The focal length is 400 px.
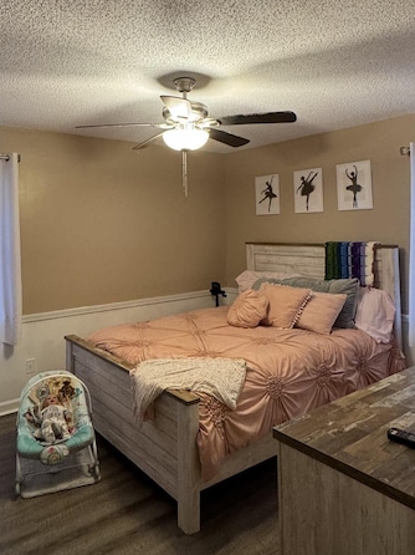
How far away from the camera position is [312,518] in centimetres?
123

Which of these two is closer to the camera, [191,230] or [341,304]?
[341,304]

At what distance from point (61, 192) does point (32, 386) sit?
1803 millimetres

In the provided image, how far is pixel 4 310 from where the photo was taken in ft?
11.1

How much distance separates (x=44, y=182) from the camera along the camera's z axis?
140 inches

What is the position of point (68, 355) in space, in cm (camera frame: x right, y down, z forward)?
(-115, 60, 334)

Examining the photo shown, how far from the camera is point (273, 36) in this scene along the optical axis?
188cm

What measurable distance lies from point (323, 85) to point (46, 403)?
111 inches

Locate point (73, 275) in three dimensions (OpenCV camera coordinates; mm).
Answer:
(-1322, -55, 3871)

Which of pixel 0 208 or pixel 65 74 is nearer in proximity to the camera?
pixel 65 74

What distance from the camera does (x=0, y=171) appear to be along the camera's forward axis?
10.5 ft

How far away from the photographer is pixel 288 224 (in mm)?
4433

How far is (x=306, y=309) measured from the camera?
3.53 m

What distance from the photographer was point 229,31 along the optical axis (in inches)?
70.4

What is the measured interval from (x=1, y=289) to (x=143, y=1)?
2.67 metres

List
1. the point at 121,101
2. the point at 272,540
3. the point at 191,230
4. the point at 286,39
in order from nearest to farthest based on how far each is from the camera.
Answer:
the point at 286,39 < the point at 272,540 < the point at 121,101 < the point at 191,230

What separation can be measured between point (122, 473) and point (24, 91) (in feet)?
8.54

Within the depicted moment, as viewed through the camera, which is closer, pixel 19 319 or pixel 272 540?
pixel 272 540

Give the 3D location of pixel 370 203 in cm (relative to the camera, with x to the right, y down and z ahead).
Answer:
(148, -73, 378)

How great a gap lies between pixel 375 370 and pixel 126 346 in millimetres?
1928

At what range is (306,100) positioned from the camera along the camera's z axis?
295cm

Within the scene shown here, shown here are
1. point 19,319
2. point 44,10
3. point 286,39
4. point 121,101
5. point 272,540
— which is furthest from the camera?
point 19,319

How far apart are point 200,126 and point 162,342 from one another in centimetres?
159
